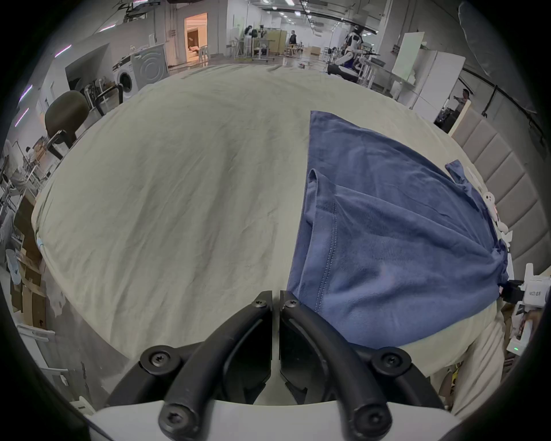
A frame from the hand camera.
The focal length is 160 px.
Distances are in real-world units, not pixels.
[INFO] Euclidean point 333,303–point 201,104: 42 cm
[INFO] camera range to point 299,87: 38 cm
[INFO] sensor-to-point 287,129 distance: 23 cm
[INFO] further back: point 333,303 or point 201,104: point 201,104
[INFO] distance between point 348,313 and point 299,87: 55 cm
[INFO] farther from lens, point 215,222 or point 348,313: point 215,222
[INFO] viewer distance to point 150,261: 12 cm
